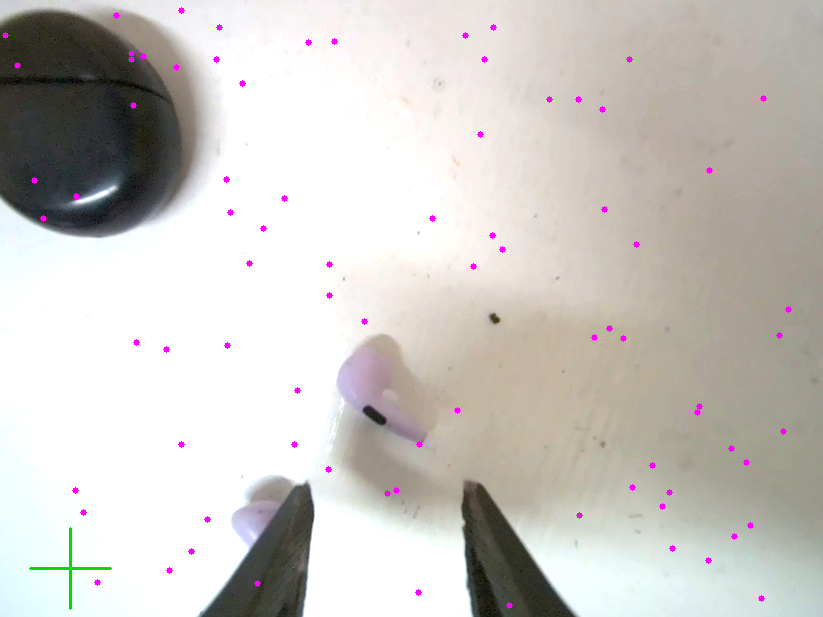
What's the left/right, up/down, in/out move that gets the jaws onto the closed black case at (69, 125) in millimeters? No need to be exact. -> 72 left, 86 up and 29 forward
